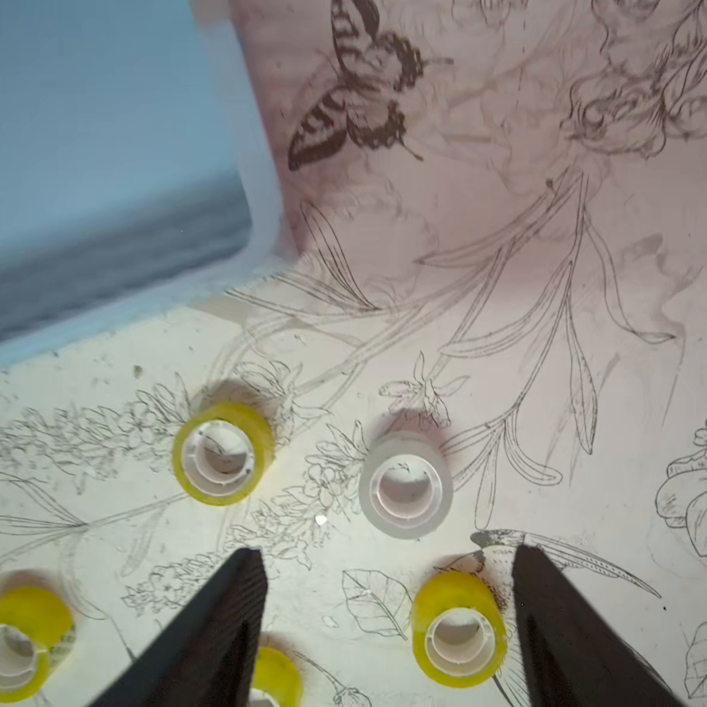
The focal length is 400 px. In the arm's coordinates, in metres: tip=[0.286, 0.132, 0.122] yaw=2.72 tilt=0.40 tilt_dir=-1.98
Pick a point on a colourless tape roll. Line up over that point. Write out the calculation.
Colourless tape roll: at (407, 482)
Where the gripper would land: (392, 443)
Gap right in the image ≈ 0.008 m
Gap up in the image ≈ -0.024 m
Image right, in the arm's axes = (cos(yaw), sin(yaw)) = (cos(2.72), sin(2.72)) = (-0.912, 0.409)
Image up, in the arm's axes = (-sin(yaw), cos(yaw)) = (-0.409, -0.912)
Move = gap right * image right + gap up * image up = 0.008 * (-0.912, 0.409) + (-0.024) * (-0.409, -0.912) = (0.003, 0.025) m
New position = tip + move = (0.286, 0.132) + (0.003, 0.025) = (0.289, 0.157) m
Distance to move = sqrt(0.003^2 + 0.025^2) = 0.025 m
Already lined up (within 0.02 m)? 0.025 >= 0.02, so no
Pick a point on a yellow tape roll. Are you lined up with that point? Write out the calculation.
Yellow tape roll: at (15, 641)
Where the gripper would land: (392, 443)
Gap right in the image ≈ -0.210 m
Gap up in the image ≈ -0.111 m
Image right, in the arm's axes = (cos(yaw), sin(yaw)) = (cos(2.72), sin(2.72)) = (-0.912, 0.409)
Image up, in the arm's axes = (-sin(yaw), cos(yaw)) = (-0.409, -0.912)
Move = gap right * image right + gap up * image up = -0.210 * (-0.912, 0.409) + (-0.111) * (-0.409, -0.912) = (0.237, 0.015) m
New position = tip + move = (0.286, 0.132) + (0.237, 0.015) = (0.523, 0.147) m
Distance to move = sqrt(0.237^2 + 0.015^2) = 0.237 m
Lined up (within 0.02 m)? 0.237 >= 0.02, so no
